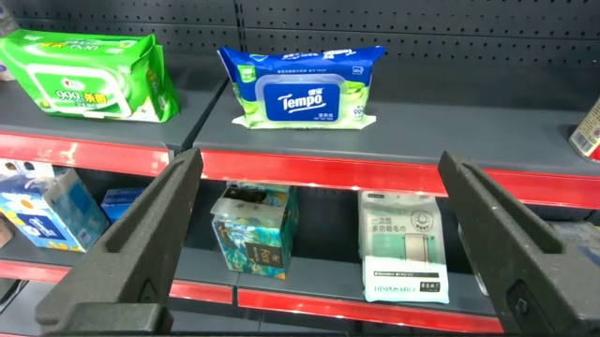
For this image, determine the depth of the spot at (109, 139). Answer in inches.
17.4 in

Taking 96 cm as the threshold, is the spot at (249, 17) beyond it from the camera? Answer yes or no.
no

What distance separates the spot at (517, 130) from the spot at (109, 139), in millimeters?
584 mm

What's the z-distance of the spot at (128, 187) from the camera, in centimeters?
87.6 cm

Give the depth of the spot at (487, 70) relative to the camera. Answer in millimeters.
567 mm

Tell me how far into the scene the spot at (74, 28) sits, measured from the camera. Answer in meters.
0.647 m

